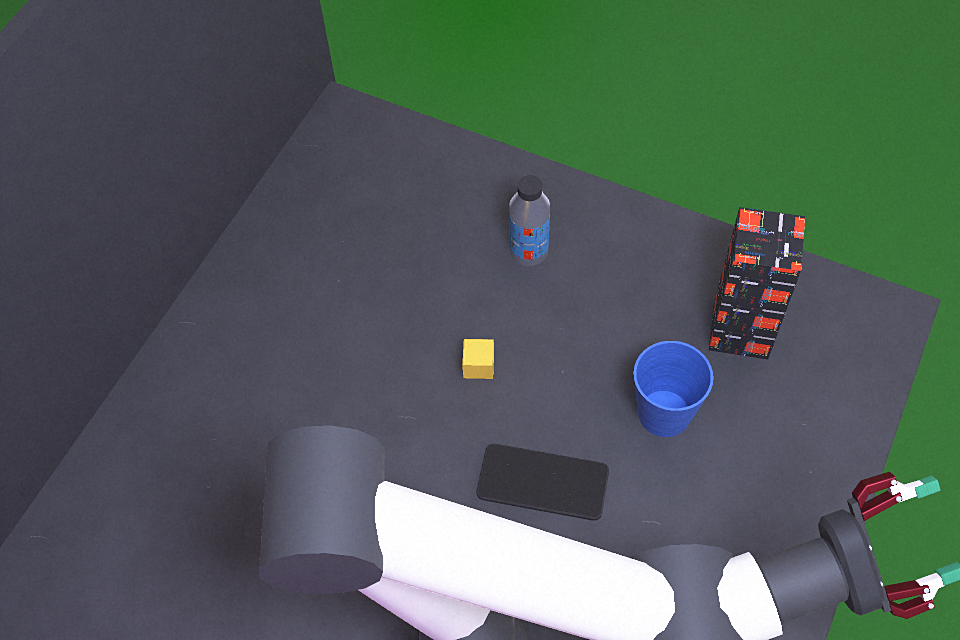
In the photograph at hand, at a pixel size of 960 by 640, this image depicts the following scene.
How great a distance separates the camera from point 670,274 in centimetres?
154.4

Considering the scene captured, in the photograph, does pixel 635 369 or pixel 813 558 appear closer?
pixel 813 558

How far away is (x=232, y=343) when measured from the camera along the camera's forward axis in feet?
4.96

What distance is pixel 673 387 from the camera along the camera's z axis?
4.740ft

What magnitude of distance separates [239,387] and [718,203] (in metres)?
1.49

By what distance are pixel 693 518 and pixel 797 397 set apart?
0.21 meters

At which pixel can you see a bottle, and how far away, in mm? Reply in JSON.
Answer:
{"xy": [529, 222], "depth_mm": 1473}

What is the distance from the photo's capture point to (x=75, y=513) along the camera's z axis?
4.592ft

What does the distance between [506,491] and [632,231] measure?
1.333ft

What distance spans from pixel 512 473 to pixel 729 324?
31.3 cm

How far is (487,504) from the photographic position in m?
1.39

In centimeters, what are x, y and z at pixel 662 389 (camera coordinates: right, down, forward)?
(22.1, 8.4, 145.2)

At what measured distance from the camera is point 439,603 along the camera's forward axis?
3.450 ft

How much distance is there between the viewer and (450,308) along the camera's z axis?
1527 mm

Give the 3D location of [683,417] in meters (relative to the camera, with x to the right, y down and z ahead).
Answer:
(0.232, 0.111, 1.364)

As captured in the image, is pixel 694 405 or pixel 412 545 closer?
pixel 412 545

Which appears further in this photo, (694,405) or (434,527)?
(694,405)

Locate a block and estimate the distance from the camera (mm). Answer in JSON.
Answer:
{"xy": [478, 358], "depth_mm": 1448}

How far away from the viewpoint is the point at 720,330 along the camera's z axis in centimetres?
144.0
